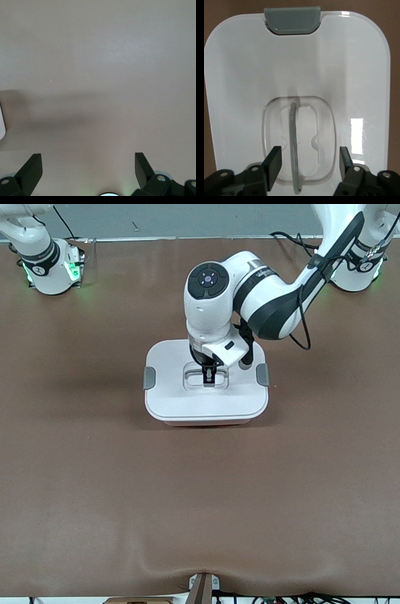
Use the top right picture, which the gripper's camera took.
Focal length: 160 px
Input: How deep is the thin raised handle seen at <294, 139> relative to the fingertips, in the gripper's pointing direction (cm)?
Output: 4 cm
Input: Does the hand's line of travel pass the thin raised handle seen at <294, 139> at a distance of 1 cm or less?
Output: no
